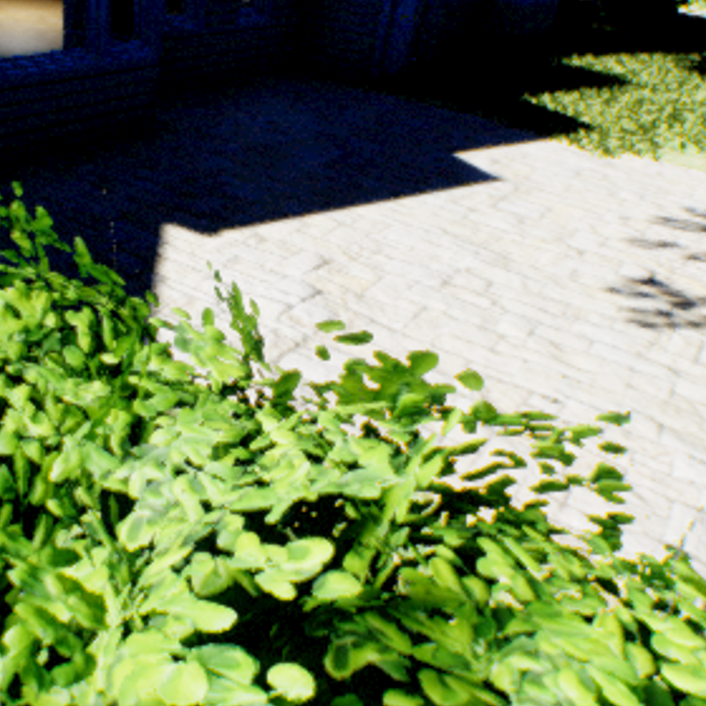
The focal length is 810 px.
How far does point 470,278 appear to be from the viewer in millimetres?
7889

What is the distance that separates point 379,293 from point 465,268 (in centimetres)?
123

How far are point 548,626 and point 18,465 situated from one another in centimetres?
94

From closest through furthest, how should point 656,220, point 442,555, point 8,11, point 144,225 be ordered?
1. point 442,555
2. point 144,225
3. point 656,220
4. point 8,11

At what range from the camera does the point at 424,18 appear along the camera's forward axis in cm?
1744

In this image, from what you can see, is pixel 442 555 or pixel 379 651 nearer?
pixel 379 651

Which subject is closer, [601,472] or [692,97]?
[601,472]

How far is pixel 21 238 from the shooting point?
2.01 metres

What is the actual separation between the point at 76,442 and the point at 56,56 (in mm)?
13975

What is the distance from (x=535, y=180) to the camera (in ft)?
36.8

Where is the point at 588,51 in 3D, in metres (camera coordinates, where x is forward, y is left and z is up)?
(22.72, -6.20, 8.24)

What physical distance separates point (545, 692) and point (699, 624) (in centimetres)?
53

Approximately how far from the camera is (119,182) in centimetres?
853

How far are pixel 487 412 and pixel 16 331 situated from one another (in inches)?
38.7

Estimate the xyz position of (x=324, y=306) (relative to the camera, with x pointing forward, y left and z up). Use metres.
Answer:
(6.82, 0.28, 0.41)

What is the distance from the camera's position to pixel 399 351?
6.39m

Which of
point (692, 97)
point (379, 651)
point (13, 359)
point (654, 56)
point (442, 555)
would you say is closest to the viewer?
point (379, 651)

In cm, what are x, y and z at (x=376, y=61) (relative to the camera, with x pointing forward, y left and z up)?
(1747, -44, 636)

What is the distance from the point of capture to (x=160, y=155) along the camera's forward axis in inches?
378

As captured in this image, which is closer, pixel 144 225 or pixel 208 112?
pixel 144 225

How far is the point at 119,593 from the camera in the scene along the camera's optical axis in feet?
3.84

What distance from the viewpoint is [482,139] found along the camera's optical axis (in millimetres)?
12725

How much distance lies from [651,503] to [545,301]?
2.77 m
